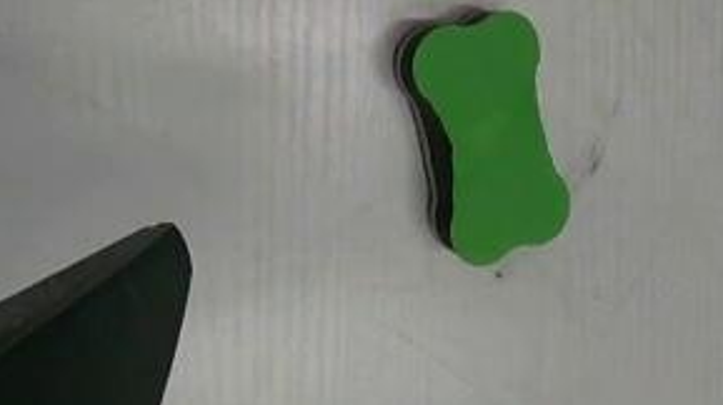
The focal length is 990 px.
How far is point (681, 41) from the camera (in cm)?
32.9
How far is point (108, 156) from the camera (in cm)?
26.2
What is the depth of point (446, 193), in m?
0.29
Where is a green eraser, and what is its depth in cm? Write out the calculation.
Pixel: (486, 133)
Edge pixels: (420, 150), (540, 124)
Size in the image = √((540 − 420)² + (150 − 124)²) = 123 px
Real size ≈ 3.7 cm
Distance from the camera = focal length × real size ÷ size in the image = 990 × 3.7 ÷ 123 = 29.8 cm
